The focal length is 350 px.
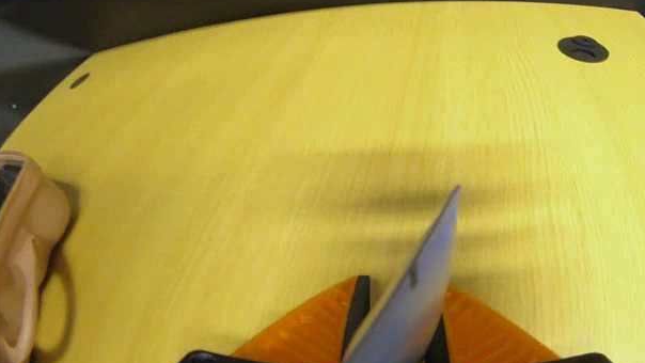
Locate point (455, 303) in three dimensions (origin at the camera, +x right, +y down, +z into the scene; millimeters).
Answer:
(49, 56, 120)

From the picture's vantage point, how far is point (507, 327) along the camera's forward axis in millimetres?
97

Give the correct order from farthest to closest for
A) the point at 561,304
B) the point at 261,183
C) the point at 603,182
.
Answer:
the point at 261,183
the point at 603,182
the point at 561,304

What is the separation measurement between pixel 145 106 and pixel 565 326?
0.494 metres

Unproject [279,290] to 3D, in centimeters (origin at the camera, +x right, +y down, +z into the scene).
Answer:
(-2.9, 7.6, 20.0)

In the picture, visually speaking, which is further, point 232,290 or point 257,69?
point 257,69

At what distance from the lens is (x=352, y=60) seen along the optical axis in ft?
1.118

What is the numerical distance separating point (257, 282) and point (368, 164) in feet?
0.395

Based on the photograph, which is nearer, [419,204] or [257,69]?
[419,204]

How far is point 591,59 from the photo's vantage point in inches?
9.66

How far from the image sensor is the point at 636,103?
0.646 ft

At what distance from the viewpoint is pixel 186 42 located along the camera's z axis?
1.703 ft

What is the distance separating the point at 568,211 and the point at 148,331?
295 millimetres

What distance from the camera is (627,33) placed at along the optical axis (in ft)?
0.833

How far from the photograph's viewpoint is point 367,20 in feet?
1.302

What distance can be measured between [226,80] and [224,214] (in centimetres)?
21.2

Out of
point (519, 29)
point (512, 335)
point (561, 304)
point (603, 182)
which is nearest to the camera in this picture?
point (512, 335)

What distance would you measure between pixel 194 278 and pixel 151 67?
1.428ft

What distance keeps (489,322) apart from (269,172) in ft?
0.664

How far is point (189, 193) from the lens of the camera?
276 mm

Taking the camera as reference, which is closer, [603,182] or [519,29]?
[603,182]

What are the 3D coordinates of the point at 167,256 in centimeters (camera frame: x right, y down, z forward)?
(-12.1, 6.7, 23.9)

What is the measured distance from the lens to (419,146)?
0.792ft
